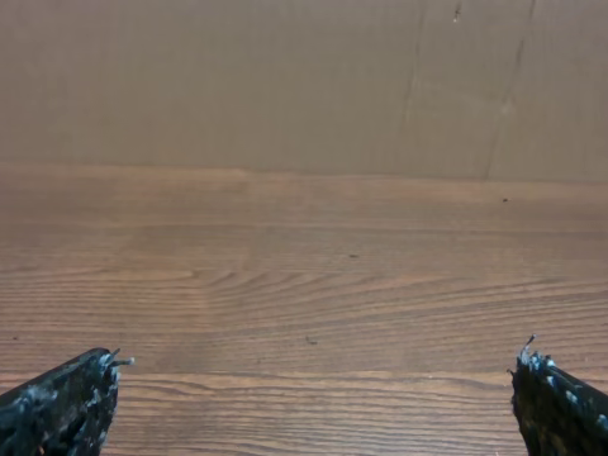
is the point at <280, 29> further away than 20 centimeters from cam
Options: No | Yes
Yes
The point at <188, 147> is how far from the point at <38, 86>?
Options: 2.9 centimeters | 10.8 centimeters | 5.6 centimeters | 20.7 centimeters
20.7 centimeters
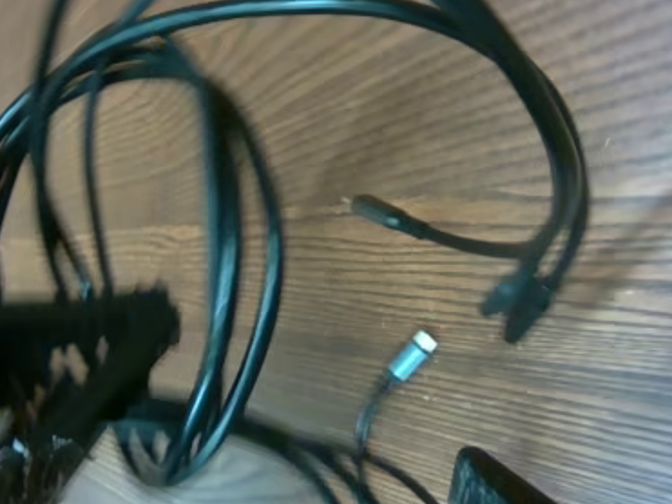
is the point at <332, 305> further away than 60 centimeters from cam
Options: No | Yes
No
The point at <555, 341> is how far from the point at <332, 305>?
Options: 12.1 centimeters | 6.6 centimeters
12.1 centimeters
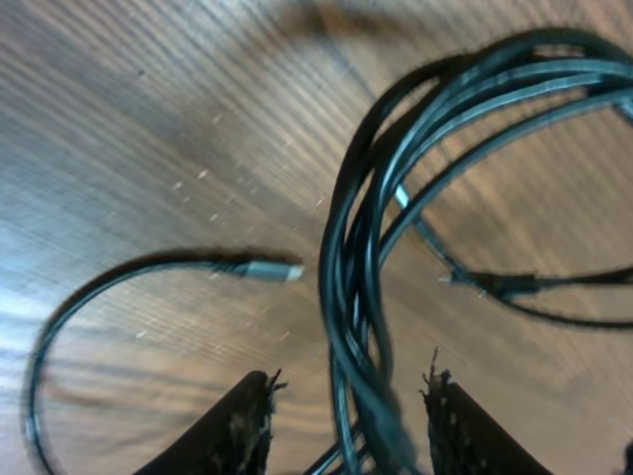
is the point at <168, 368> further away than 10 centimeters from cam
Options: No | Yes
Yes
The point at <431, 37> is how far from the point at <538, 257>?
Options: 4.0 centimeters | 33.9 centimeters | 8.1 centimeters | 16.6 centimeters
16.6 centimeters
